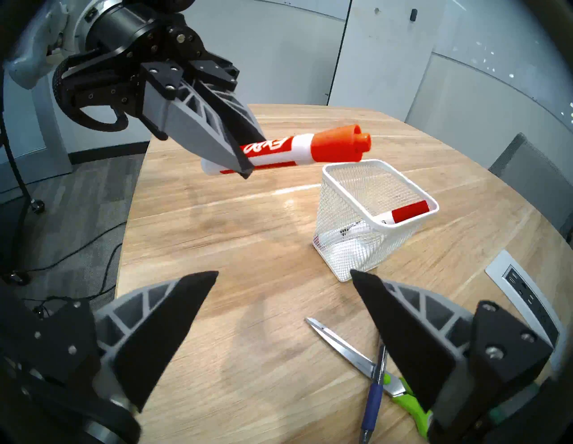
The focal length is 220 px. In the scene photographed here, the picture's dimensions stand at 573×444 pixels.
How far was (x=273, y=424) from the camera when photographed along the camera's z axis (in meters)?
0.143

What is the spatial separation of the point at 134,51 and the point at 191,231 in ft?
0.678

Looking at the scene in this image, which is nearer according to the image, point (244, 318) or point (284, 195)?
point (244, 318)

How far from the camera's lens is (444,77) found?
6.705ft

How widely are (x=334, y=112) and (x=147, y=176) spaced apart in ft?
2.338

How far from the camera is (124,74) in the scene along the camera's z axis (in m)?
0.120

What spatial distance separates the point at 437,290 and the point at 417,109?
2.970 m

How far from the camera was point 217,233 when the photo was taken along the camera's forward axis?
280 mm

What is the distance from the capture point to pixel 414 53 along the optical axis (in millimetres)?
1941

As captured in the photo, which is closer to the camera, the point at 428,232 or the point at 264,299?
the point at 264,299

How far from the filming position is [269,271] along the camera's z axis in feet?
0.819

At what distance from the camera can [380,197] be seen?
26.3 cm

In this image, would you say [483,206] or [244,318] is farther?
[483,206]

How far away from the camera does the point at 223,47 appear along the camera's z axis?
152.4 centimetres

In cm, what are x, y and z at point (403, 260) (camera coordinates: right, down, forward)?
(16.6, 6.1, 29.1)

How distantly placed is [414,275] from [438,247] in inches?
3.63

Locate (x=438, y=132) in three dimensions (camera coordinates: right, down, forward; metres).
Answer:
(1.801, -0.984, 2.307)
